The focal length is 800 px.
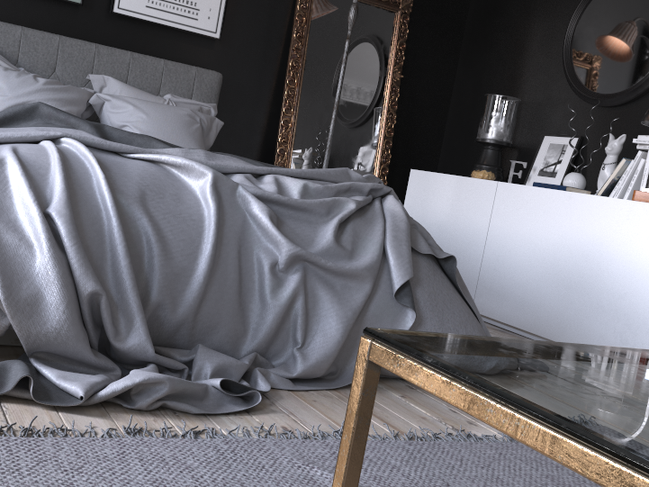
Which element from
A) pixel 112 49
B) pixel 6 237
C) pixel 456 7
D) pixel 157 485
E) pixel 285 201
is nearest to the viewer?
pixel 157 485

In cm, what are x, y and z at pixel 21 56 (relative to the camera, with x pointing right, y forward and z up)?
(-185, 475, 114)

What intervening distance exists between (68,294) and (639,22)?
418cm

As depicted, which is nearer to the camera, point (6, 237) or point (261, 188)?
point (6, 237)

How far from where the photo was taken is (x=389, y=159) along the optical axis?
6.23 metres

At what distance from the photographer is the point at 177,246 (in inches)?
105

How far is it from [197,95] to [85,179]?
2.84 metres

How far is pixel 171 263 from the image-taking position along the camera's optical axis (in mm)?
2617

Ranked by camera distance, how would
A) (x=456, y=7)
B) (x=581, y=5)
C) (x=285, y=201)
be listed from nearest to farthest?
(x=285, y=201) → (x=581, y=5) → (x=456, y=7)

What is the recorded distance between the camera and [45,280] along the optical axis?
2.30 m

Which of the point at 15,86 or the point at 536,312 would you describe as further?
the point at 536,312

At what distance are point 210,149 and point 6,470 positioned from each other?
4.16m

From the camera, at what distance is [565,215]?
4602mm

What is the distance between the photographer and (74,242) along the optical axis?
7.75ft

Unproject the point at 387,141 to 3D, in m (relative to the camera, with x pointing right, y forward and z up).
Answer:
(0.48, 6.21, 0.79)

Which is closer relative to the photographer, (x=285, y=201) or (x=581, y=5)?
(x=285, y=201)

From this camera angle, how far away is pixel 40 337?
7.41 ft

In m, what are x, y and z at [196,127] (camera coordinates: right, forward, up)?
(-0.79, 4.86, 0.71)

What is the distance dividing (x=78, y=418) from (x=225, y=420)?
420 mm

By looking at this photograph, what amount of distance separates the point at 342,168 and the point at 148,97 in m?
1.98

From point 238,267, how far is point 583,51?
361 centimetres

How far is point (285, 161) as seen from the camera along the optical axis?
5.79m

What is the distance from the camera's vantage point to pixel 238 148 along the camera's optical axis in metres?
5.75
